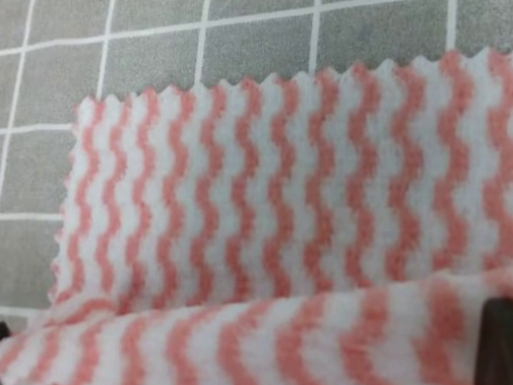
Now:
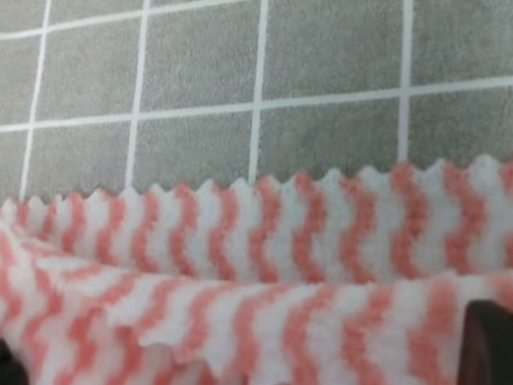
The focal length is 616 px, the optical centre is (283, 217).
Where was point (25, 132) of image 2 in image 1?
[101, 43]
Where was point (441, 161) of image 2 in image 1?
[486, 49]
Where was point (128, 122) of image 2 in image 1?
[197, 29]
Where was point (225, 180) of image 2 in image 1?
[286, 74]
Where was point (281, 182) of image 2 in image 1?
[340, 72]
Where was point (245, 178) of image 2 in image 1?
[305, 71]
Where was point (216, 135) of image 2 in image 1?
[279, 36]
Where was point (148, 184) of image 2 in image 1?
[216, 80]
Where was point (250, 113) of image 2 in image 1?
[310, 15]
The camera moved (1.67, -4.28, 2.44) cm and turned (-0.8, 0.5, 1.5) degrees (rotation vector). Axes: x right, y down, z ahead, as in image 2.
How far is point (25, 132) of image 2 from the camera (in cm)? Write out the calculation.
Same point in image 1: (101, 43)
Lens distortion: small
Corrected for the turn = (101, 43) rotated by (0.8, -0.5, -1.5) degrees = (90, 38)
Parallax in y = 38 - 132 = -94 px
Pixels from centre = 38 - 217 = -179 px
Depth = (focal length * move down - pixels from centre * move ahead) / parallax = (616 * (-4.28) - (-179) * 2.44) / (-94) = (-2636.48 - (-436.76)) / (-94) = -2199.72 / (-94) = 23.4 cm
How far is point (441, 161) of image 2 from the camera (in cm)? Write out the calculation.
Same point in image 1: (486, 49)
Lens distortion: small
Corrected for the turn = (486, 49) rotated by (0.8, -0.5, -1.5) degrees = (476, 35)
Parallax in y = 35 - 161 = -126 px
Pixels from centre = 35 - 217 = -182 px
Depth = (focal length * move down - pixels from centre * move ahead) / parallax = (616 * (-4.28) - (-182) * 2.44) / (-126) = (-2636.48 - (-444.08)) / (-126) = -2192.4 / (-126) = 17.4 cm
